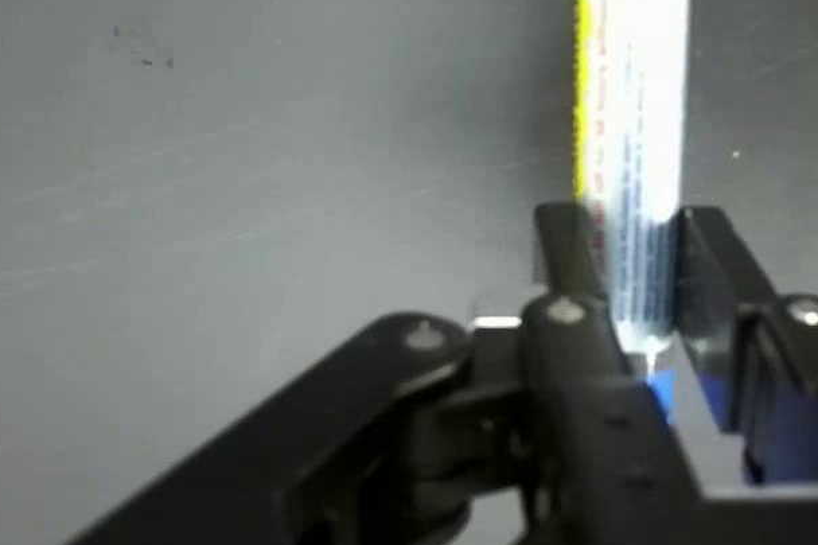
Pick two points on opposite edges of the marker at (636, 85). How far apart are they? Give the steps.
Actual size ≈ 1.7 cm
Endpoints: (576, 83), (683, 88)
Size in pixels = √((683 − 576)² + (88 − 83)²) = 107 px
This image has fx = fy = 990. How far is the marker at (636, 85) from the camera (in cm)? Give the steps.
Distance = focal length × actual size / size in pixels = 990 × 1.7 / 107 = 15.7 cm
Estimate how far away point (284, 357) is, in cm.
29.7
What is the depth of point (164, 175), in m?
0.287
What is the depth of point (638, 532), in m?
0.081
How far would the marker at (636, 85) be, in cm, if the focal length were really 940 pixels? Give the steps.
Distance = focal length × actual size / size in pixels = 940 × 1.7 / 107 = 14.9 cm
